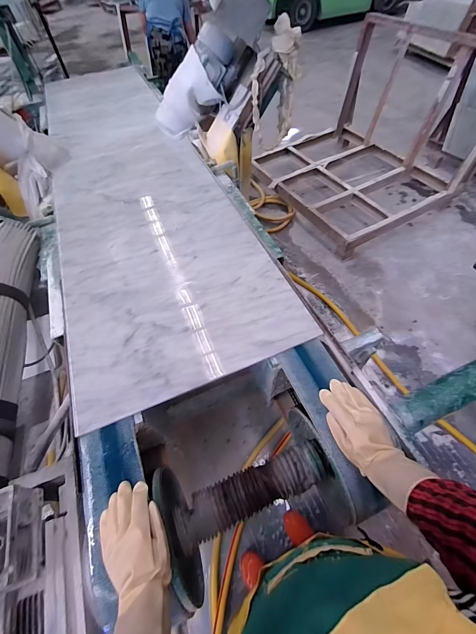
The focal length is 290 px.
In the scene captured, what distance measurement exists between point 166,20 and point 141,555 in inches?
117.40

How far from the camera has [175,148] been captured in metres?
1.30

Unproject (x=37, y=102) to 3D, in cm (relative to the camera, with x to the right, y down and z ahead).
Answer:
(-116.6, -124.8, 165.9)

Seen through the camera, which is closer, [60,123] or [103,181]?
[103,181]

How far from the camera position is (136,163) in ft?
3.93

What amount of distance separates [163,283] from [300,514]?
98.2 cm

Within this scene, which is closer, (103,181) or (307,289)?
(103,181)

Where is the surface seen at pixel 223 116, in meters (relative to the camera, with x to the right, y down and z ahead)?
(-0.064, -0.874, 1.238)

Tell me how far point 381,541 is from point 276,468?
0.76 meters

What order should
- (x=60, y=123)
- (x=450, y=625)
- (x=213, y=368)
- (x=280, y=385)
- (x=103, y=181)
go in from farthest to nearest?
1. (x=60, y=123)
2. (x=103, y=181)
3. (x=280, y=385)
4. (x=213, y=368)
5. (x=450, y=625)

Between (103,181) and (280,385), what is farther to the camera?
(103,181)

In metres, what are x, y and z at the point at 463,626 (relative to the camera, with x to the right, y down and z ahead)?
(0.139, 0.191, 0.175)

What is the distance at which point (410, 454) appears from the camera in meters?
0.59

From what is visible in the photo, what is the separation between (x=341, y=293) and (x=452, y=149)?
159.0cm

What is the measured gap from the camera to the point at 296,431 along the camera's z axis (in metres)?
0.80

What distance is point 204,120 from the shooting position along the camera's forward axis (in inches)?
53.38

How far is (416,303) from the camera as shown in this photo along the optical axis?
166.5cm

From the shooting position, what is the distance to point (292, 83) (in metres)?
1.16

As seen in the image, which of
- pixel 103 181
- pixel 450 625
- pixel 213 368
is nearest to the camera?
pixel 450 625

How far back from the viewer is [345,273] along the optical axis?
5.762 feet

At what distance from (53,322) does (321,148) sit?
2502mm

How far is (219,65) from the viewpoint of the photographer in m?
1.15

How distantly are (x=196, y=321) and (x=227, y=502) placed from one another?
417 millimetres
